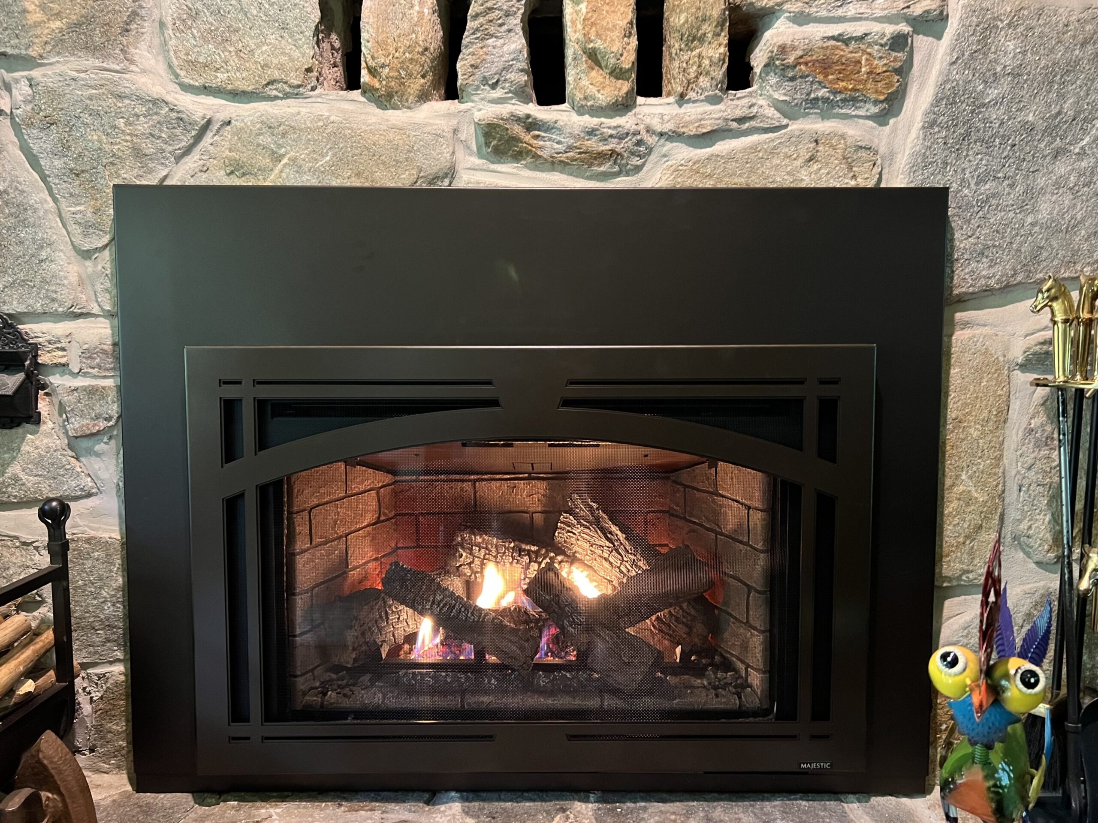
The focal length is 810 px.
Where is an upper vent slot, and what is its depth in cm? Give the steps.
Position in the image: (346, 413)
Edges: (258, 424), (497, 400)
Apparent size = sqrt((497 - 258)^2 + (424 - 400)^2) = 240 px
Actual size: about 30.5 cm
Depth = focal length * actual size / apparent size = 810 * 30.5 / 240 = 102.9 cm
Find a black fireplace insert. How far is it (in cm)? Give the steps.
Position in the image: (530, 490)
Edges: (128, 490), (932, 483)
Apparent size = sqrt((932 - 128)^2 + (490 - 483)^2) = 804 px
Actual size: about 102.1 cm
Depth = focal length * actual size / apparent size = 810 * 102.1 / 804 = 102.9 cm
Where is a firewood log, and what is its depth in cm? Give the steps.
Position in the image: (461, 617)
Edges: (385, 574), (532, 657)
Apparent size = sqrt((532 - 385)^2 + (657 - 574)^2) = 169 px
Actual size: about 22.4 cm
Depth = focal length * actual size / apparent size = 810 * 22.4 / 169 = 107.4 cm
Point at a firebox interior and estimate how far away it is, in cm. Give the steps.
Position in the image: (529, 584)
Edges: (288, 584), (771, 584)
Apparent size = 771 - 288 = 483 px
Actual size: about 63.7 cm
Depth = focal length * actual size / apparent size = 810 * 63.7 / 483 = 106.8 cm
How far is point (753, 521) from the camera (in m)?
1.05
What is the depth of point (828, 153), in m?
1.02
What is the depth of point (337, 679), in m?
1.07
